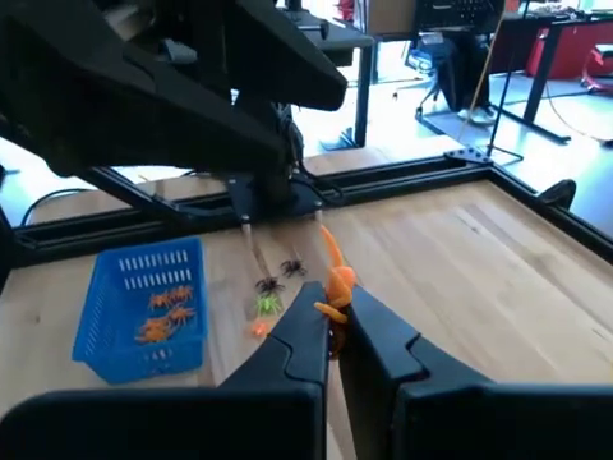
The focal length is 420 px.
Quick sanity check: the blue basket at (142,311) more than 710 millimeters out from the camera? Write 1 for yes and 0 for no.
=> 0
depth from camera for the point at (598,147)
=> about 2836 millimeters
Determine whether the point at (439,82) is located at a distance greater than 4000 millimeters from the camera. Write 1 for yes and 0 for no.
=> 0
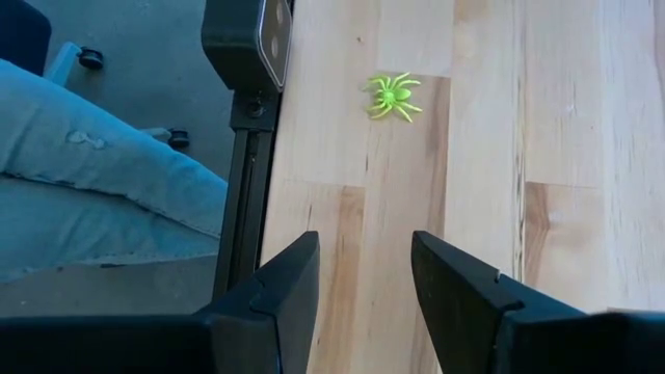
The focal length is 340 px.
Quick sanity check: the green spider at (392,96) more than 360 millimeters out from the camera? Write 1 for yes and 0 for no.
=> 0
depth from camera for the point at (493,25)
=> about 201 millimeters
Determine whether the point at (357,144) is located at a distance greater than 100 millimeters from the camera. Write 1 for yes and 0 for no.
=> 1
